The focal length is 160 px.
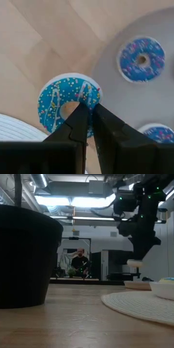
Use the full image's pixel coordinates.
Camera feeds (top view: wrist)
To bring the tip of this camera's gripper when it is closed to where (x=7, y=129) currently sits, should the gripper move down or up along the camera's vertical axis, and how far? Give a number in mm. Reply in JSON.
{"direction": "down", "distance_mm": 36}

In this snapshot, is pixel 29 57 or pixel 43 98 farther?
pixel 29 57

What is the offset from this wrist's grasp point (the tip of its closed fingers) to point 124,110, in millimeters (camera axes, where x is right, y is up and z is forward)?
(42, -10, 81)

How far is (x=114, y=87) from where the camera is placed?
18.5cm

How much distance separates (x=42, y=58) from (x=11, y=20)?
0.183 feet

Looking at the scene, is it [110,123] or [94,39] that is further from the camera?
[94,39]

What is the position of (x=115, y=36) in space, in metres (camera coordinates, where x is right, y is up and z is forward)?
(0.032, 0.056, 0.178)

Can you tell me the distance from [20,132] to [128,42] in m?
0.168

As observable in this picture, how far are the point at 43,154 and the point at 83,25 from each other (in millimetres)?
166

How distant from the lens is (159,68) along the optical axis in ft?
0.550

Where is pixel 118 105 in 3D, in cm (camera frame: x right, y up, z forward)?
(3.7, -2.2, 18.9)

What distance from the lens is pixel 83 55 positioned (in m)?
0.182

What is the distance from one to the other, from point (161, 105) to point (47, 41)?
6.07 inches

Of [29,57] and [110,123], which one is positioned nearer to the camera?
[110,123]

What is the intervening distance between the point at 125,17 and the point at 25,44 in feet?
0.385

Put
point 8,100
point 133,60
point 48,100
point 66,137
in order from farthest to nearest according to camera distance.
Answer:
1. point 8,100
2. point 133,60
3. point 48,100
4. point 66,137

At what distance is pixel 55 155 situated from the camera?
0.113ft

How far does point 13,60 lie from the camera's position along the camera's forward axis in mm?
180

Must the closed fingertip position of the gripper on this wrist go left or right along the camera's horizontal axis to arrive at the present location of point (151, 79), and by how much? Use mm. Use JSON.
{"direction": "right", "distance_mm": 65}

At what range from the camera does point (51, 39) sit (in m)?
0.178

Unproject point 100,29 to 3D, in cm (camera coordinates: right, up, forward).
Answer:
(1.5, 6.5, 17.8)

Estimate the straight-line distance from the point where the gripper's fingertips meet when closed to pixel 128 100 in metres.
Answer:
0.092

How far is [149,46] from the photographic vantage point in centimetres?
16.4

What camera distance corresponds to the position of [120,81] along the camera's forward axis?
0.605ft

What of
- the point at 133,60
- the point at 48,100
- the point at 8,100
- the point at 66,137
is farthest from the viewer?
the point at 8,100

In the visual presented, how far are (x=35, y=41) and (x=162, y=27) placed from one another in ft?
0.463

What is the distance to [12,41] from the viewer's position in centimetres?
17.6
